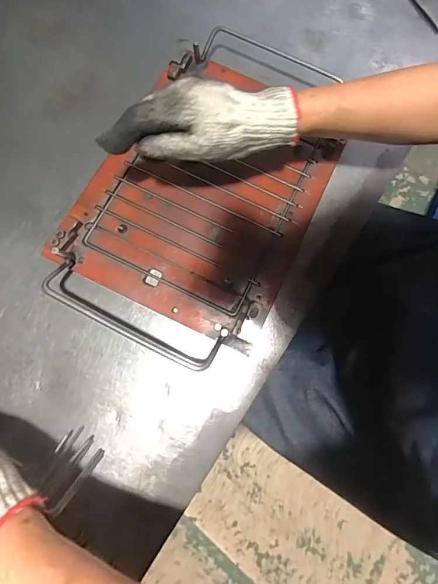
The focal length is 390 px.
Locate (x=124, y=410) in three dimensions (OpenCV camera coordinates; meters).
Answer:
(-0.089, 0.110, 0.432)

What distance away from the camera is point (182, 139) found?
318 mm

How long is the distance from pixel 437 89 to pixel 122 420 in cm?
43.0

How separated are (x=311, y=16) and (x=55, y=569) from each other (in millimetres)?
620

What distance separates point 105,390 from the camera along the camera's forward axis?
1.425ft

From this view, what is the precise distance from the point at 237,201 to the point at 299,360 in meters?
0.228

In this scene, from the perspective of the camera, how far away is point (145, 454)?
16.68 inches

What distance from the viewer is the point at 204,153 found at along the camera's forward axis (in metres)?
0.324

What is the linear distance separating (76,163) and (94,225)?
0.088 metres

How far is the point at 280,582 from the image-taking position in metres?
1.052

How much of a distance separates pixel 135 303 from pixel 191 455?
15.9 cm

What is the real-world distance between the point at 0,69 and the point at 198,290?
386 mm

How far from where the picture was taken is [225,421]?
427 millimetres

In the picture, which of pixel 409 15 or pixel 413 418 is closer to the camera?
pixel 413 418

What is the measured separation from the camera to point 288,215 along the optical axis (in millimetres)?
431

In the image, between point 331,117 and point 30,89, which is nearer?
point 331,117

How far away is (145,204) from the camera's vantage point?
0.442m

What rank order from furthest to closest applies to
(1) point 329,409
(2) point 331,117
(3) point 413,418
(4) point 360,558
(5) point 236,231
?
(4) point 360,558 → (1) point 329,409 → (5) point 236,231 → (2) point 331,117 → (3) point 413,418

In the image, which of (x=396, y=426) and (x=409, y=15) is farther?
(x=409, y=15)

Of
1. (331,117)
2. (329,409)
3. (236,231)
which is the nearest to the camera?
(331,117)

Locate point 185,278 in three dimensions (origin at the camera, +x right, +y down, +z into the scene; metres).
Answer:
(-0.033, -0.018, 0.430)

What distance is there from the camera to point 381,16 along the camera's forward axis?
467 mm

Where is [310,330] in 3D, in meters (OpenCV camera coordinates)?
(0.127, 0.047, 0.533)
